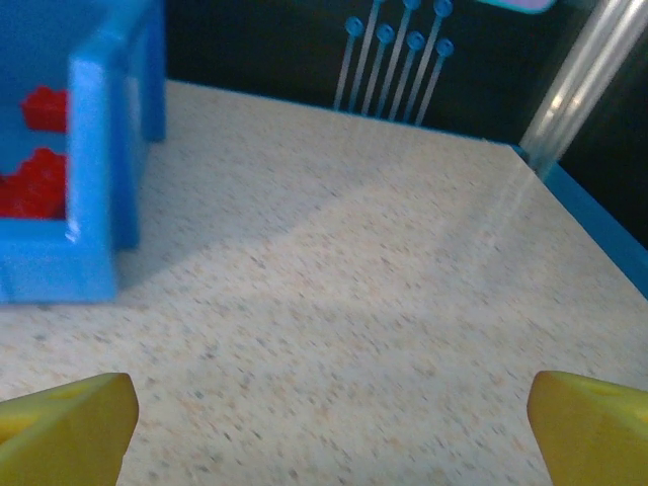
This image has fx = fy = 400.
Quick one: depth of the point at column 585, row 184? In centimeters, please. approx. 47.6 cm
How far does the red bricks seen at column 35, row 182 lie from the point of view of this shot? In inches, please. approx. 8.5 in
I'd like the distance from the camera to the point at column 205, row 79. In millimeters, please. approx. 478 mm
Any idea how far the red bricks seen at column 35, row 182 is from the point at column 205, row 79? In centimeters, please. approx. 31.1 cm
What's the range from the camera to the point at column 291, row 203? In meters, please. approx. 0.300 m
